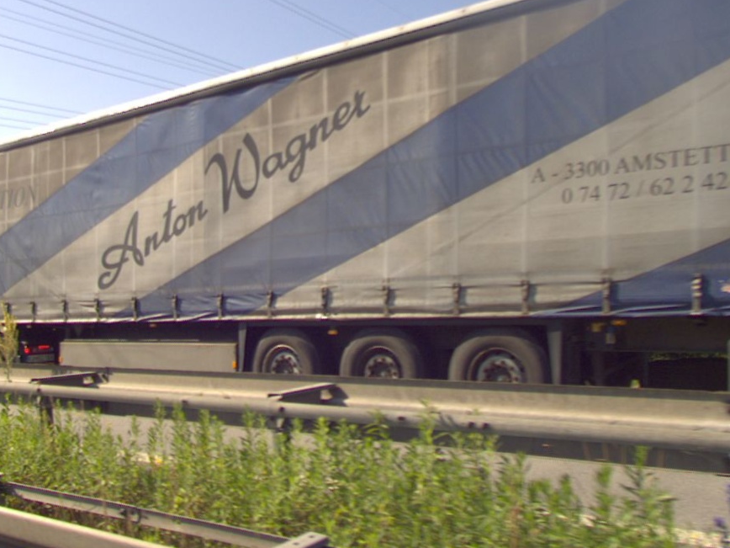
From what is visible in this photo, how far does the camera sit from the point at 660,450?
3.42 m

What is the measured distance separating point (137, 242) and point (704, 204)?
6.72 m

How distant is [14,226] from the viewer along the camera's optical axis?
1241cm

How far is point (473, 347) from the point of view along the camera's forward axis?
8.64 meters

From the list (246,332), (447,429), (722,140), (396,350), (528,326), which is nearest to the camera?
(447,429)

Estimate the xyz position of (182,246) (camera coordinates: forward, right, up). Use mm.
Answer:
(10368, -2291, 345)

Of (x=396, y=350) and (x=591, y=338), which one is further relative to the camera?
(x=396, y=350)

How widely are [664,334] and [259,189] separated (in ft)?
15.2

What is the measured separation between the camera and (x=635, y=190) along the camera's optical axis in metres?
7.46

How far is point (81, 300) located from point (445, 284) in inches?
222

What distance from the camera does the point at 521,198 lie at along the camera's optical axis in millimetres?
8026

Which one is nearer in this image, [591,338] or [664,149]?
[664,149]

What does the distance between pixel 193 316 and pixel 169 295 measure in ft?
1.64

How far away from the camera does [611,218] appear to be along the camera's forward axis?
7557 mm

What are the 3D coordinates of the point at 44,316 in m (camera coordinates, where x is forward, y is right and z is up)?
(11.88, -4.75, -0.60)

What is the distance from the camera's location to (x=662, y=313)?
7.27 meters

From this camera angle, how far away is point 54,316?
11.7 m

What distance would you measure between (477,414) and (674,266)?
4.00m

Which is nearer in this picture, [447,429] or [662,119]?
[447,429]

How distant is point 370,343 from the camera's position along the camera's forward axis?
9069 mm

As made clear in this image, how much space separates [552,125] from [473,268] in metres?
1.42

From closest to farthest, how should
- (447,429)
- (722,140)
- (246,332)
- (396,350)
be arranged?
(447,429) < (722,140) < (396,350) < (246,332)

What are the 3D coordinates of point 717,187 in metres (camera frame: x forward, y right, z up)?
(7.11, 2.73, 0.65)
